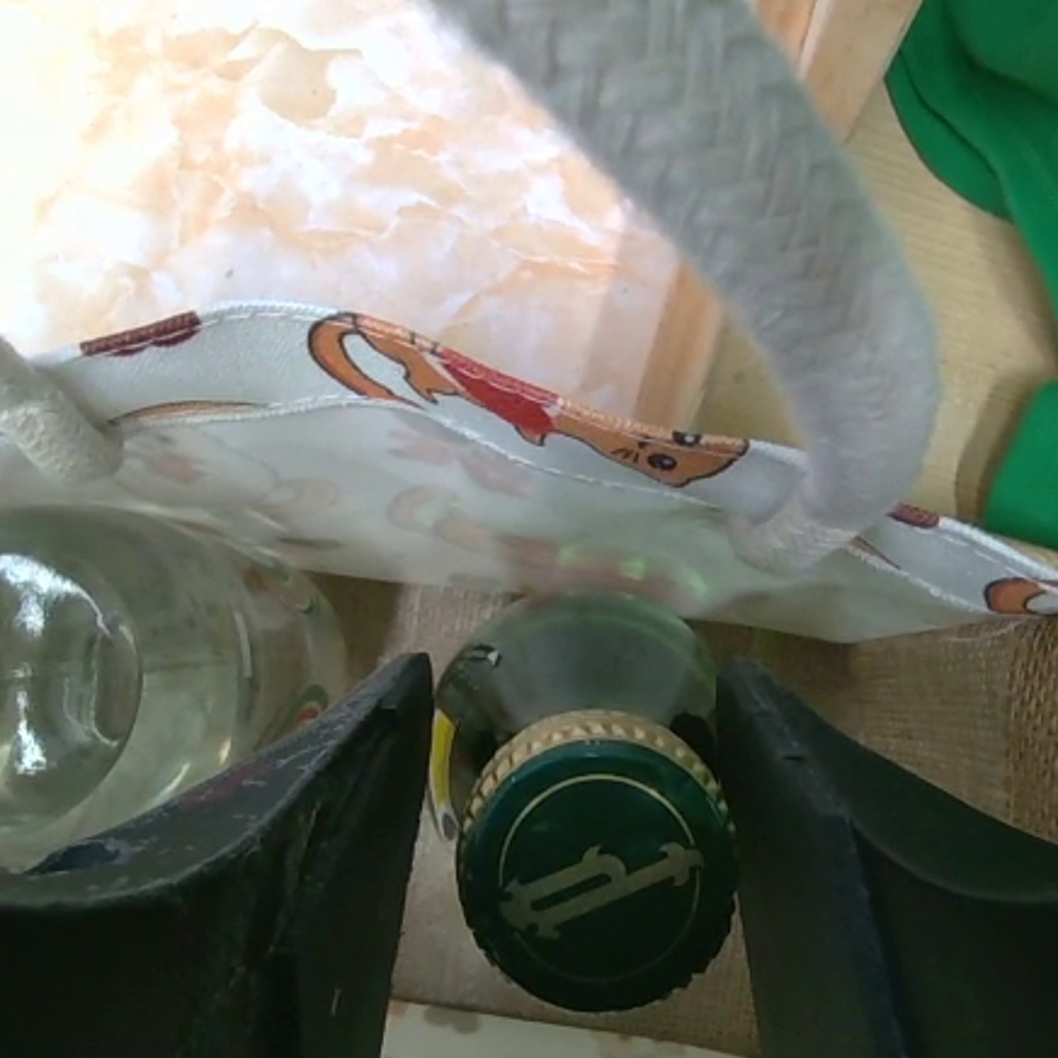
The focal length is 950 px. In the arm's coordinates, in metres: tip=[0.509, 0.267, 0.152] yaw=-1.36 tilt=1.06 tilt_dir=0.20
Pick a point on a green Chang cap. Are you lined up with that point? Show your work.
Green Chang cap: pixel (595, 845)
Going straight down, the gripper lands at: (575, 672)
Offset right in the picture ~ 0.003 m
Offset up in the picture ~ -0.021 m
Picture right, in the arm's axes = (cos(yaw), sin(yaw)) = (cos(-1.36), sin(-1.36)) = (0.209, -0.978)
Picture up, in the arm's axes = (-sin(yaw), cos(yaw)) = (0.978, 0.209)
Move = offset right * picture right + offset up * picture up = 0.003 * (0.209, -0.978) + (-0.021) * (0.978, 0.209) = (-0.020, -0.007) m
Target = tip + move = (0.509, 0.267) + (-0.020, -0.007) = (0.489, 0.260) m
Distance to move = sqrt((-0.020)**2 + (-0.007)**2) = 0.021 m
Lined up (within 0.02 m)? 0.021 >= 0.02, so no
